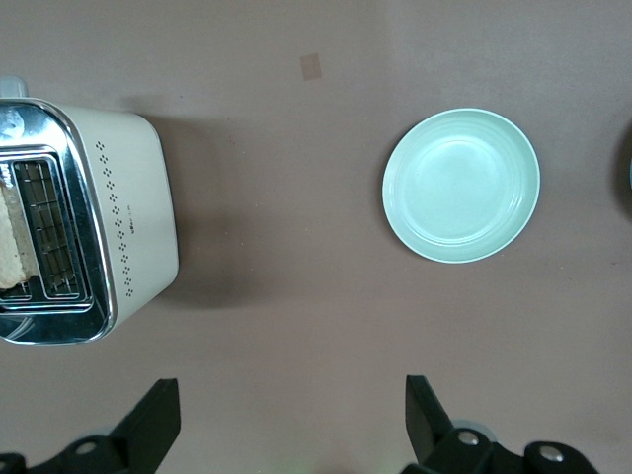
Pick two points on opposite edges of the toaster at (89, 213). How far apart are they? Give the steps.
Physical size: about 24.1 cm
Endpoints: (89, 110), (89, 341)
Size in pixels = 341 - 110 = 231 px
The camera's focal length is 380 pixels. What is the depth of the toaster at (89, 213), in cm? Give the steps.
Distance from the camera = focal length * physical size / size in pixels = 380 * 24.1 / 231 = 39.6 cm
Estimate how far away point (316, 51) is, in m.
0.48
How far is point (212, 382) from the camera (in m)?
0.61
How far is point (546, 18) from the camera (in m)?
0.46
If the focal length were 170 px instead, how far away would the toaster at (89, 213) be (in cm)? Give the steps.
Distance from the camera = focal length * physical size / size in pixels = 170 * 24.1 / 231 = 17.7 cm
